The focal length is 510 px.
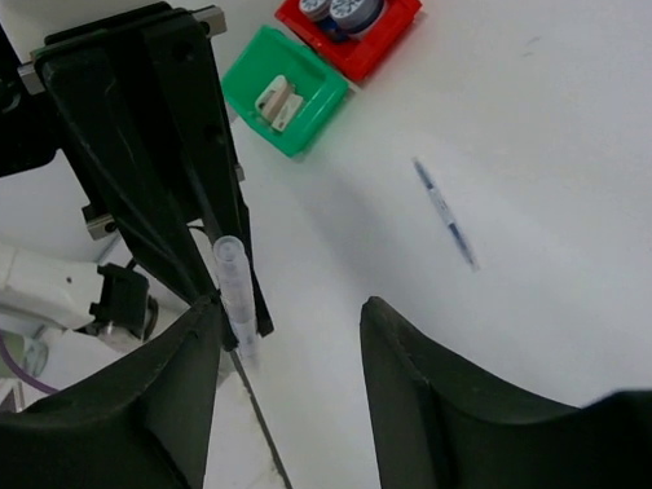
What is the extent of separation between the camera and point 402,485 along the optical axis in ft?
0.32

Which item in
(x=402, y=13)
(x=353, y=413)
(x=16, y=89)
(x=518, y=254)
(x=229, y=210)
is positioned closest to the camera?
(x=229, y=210)

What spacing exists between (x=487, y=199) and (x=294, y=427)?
30.0 cm

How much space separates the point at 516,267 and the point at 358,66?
31.9cm

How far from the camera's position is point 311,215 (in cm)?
63.0

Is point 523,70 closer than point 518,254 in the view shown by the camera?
No

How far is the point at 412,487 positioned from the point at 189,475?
43 millimetres

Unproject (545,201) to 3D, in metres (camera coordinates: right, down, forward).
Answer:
(0.193, -0.038, 0.456)

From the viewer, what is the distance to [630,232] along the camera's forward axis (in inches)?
15.93

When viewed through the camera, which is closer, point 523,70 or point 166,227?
point 166,227

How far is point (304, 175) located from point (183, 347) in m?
0.57

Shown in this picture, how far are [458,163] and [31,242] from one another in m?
0.77

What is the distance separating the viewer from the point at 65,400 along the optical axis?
7.5cm

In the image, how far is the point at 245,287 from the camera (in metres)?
0.17

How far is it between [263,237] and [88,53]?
50.0cm

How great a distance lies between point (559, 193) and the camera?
45.0 centimetres

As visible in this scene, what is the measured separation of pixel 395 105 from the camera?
61.2 centimetres

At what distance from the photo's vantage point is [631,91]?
44.3cm

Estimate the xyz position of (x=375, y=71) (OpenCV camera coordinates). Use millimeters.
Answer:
(64, -223, 654)

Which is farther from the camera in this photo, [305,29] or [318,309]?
[305,29]

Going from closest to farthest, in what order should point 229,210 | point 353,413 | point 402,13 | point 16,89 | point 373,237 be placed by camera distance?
1. point 229,210
2. point 16,89
3. point 353,413
4. point 373,237
5. point 402,13

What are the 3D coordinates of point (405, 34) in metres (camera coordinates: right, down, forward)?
(0.101, -0.269, 0.647)

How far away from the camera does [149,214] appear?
0.630 ft
